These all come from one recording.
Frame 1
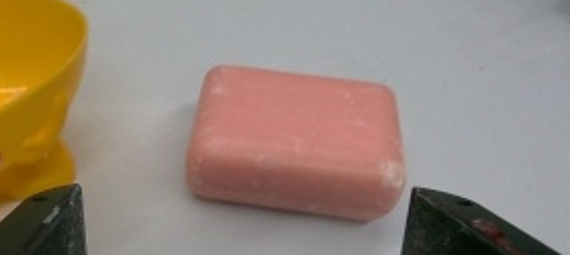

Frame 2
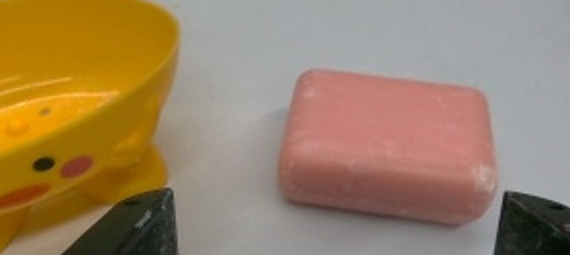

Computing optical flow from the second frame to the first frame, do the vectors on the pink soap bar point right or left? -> Left.
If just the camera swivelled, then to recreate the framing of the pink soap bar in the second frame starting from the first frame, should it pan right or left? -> Left.
